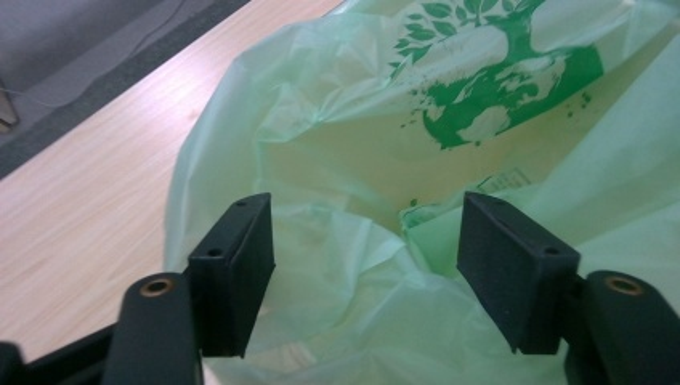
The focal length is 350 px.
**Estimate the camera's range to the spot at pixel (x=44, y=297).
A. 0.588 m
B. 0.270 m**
B

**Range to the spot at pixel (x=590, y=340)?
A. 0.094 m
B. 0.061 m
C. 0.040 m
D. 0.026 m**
B

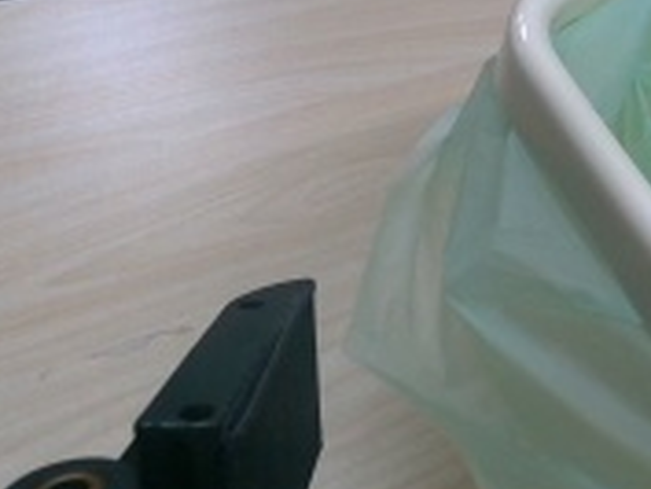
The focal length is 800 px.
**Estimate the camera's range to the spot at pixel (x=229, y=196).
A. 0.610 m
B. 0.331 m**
B

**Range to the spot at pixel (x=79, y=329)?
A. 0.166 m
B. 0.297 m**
B

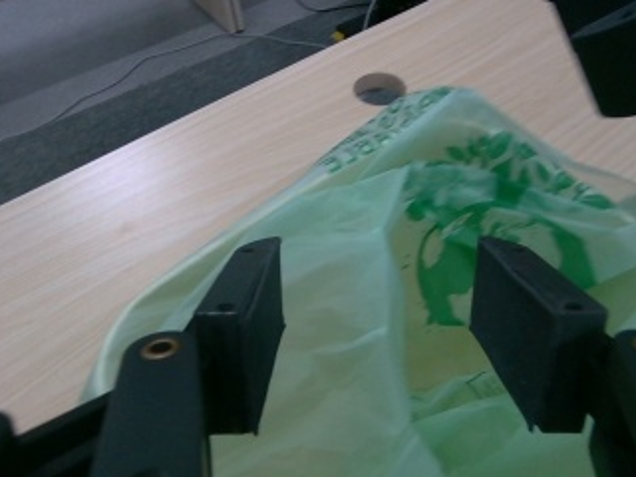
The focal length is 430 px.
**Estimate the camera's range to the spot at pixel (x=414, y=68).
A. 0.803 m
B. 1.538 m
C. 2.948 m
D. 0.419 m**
D

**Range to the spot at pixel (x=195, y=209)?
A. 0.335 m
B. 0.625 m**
A

